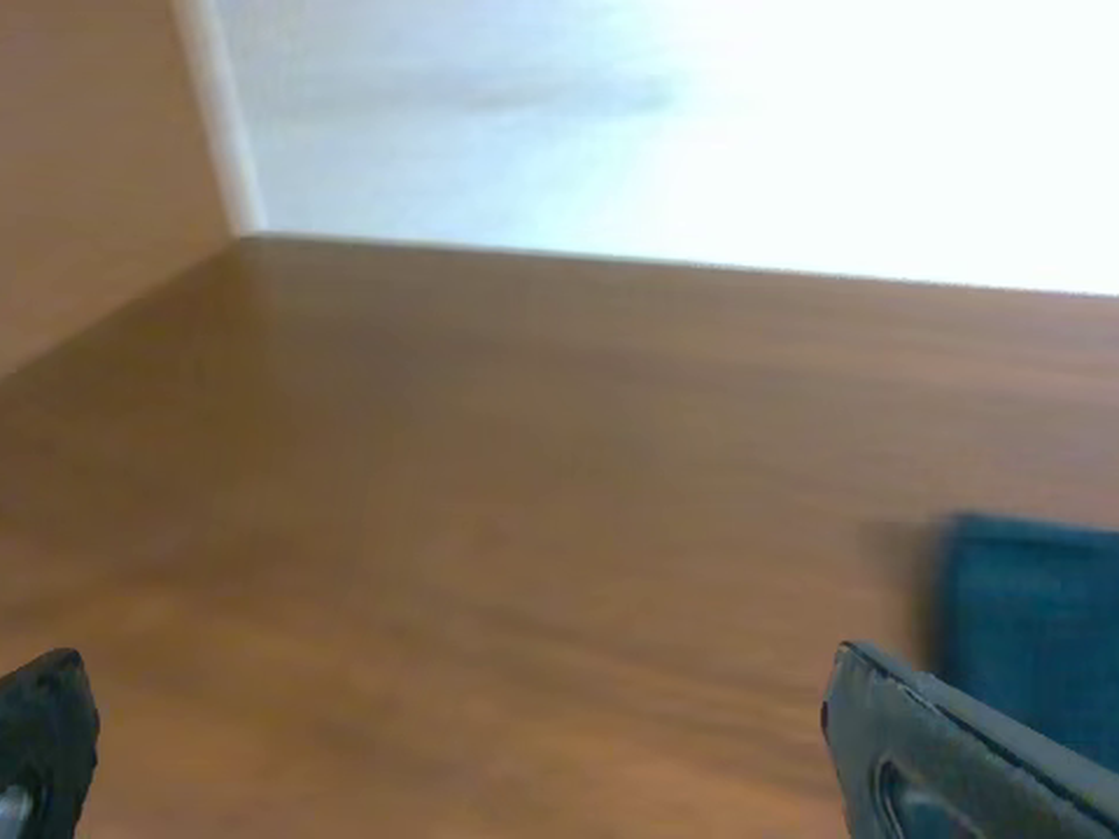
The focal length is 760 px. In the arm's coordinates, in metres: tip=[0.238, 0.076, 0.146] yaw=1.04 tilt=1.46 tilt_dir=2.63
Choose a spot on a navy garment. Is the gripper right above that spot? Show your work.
Navy garment: pixel (1073, 604)
Going straight down, the gripper lands: below the picture
Offset right in the picture ≈ 0.220 m
Offset up in the picture ≈ 0.145 m
Picture right, in the arm's axes = (cos(yaw), sin(yaw)) = (cos(1.04), sin(1.04)) = (0.506, 0.862)
Picture up, in the arm's axes = (-sin(yaw), cos(yaw)) = (-0.862, 0.506)
Move = offset right × picture right + offset up × picture up = 0.220 × (0.506, 0.862) + 0.145 × (-0.862, 0.506) = (-0.014, 0.263) m
Goal = tip + move = (0.238, 0.076) + (-0.014, 0.263) = (0.224, 0.339) m
Distance to move = √((-0.014)² + 0.263²) = 0.263 m
Lined up (within 0.02 m)? 0.263 ≥ 0.02, so no
